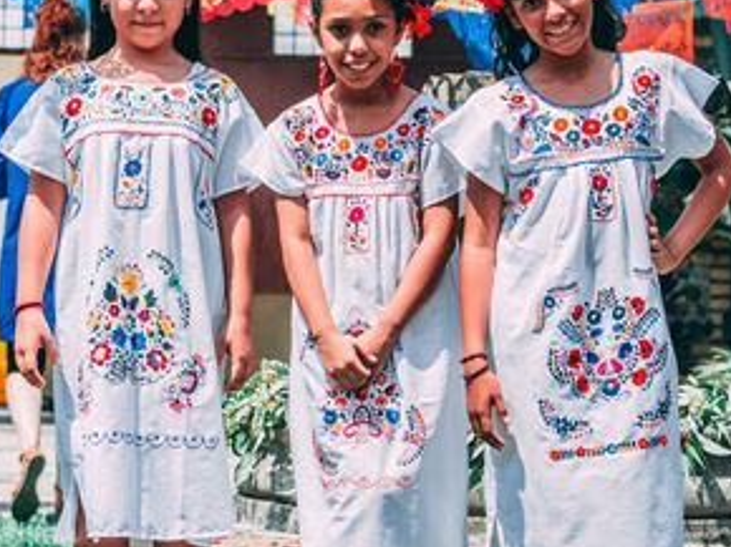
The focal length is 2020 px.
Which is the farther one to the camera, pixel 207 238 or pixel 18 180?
pixel 18 180

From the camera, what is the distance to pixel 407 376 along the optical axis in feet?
12.7

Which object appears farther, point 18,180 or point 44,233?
point 18,180

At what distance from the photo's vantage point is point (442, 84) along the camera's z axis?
5.36 meters

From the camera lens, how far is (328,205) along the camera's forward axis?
13.0 ft

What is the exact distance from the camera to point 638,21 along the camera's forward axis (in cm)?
915

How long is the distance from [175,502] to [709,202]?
1.18 meters

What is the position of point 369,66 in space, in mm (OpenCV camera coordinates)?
(7, -404, 3936)

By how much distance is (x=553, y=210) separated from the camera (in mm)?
3759

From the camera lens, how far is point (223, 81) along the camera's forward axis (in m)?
4.09

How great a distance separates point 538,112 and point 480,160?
15 cm

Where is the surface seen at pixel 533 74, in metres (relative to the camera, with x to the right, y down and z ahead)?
(0.32, -0.38, 3.89)

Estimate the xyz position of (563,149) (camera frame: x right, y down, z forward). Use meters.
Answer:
(0.37, -0.23, 3.78)

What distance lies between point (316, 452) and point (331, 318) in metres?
0.26

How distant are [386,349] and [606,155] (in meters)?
0.56

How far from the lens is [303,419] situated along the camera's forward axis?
395 cm

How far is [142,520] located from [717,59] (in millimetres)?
8948

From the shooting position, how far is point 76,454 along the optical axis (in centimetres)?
391

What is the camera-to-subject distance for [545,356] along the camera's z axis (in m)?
3.73

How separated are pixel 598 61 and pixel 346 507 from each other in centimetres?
98
